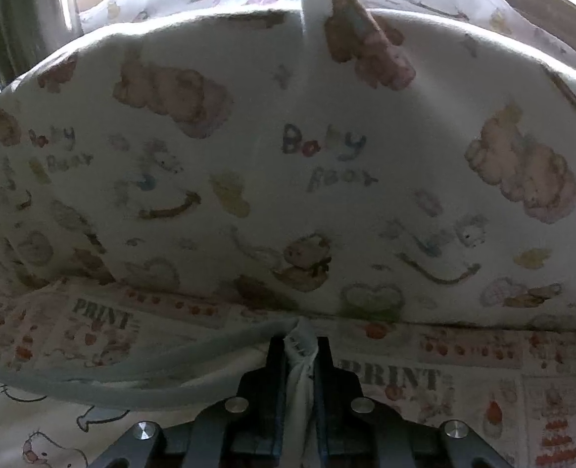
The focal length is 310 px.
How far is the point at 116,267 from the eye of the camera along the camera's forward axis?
0.561 feet

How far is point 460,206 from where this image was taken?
9.2cm

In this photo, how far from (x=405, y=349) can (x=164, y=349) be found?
0.416 ft

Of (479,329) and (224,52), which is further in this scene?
(479,329)

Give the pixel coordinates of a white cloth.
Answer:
(27, 452)

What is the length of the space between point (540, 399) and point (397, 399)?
0.306ft

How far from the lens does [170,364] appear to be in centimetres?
13.3

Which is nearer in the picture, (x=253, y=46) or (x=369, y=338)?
(x=253, y=46)

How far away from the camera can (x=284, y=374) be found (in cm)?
9.6

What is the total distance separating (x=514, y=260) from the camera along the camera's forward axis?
0.329 ft

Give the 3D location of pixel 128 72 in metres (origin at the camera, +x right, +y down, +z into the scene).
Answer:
(-0.056, -0.058, 0.086)

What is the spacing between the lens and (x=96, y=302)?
0.171 m

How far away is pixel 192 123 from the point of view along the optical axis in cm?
9.7

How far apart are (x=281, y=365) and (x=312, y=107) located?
0.276 ft

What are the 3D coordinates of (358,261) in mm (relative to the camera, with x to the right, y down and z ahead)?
(30, 11, 126)

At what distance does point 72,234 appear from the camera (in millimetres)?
161

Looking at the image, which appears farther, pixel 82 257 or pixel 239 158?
pixel 82 257

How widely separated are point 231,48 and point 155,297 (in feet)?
0.482
